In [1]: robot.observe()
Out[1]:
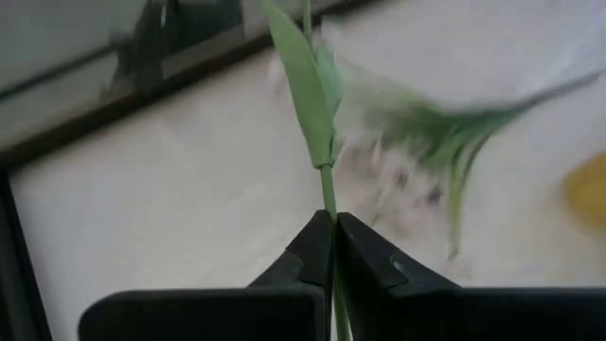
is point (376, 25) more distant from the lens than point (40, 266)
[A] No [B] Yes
B

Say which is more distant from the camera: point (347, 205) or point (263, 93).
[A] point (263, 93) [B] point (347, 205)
A

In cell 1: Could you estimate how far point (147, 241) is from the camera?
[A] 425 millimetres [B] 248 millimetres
B

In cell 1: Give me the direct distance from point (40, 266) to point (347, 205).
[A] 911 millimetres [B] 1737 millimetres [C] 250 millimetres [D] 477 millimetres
C

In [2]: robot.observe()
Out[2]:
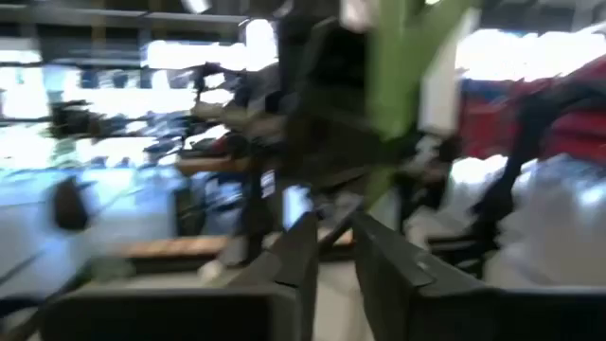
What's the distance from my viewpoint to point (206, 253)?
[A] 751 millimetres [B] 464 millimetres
A

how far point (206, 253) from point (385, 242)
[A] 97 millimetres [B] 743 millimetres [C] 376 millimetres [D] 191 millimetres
B

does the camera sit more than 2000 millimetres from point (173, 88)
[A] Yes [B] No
A

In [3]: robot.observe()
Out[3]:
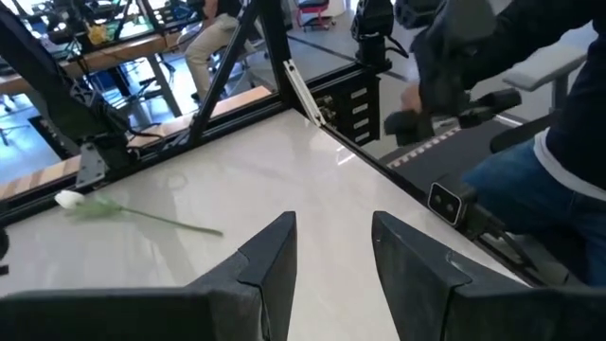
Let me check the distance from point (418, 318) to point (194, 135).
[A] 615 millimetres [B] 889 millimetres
A

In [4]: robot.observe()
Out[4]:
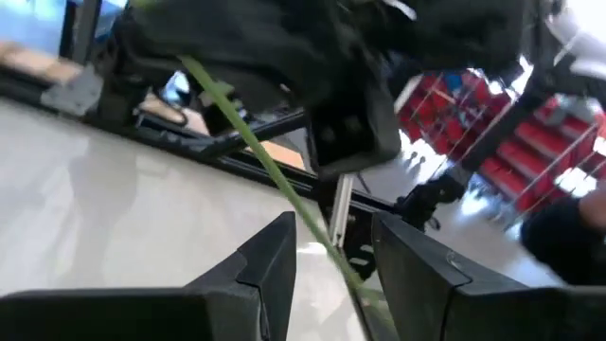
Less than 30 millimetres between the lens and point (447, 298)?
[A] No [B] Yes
A

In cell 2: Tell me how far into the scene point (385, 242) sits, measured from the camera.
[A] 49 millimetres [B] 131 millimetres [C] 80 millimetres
C

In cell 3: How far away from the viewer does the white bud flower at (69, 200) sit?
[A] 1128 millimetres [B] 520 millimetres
B

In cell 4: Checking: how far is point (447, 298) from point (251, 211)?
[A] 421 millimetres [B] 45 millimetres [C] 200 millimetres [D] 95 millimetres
A

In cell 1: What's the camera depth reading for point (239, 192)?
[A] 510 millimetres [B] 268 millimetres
B

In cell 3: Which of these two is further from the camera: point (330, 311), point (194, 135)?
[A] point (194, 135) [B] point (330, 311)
A

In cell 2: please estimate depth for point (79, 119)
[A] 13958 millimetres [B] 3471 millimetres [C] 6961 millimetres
B

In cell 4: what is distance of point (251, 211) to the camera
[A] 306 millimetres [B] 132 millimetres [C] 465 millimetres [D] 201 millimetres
C

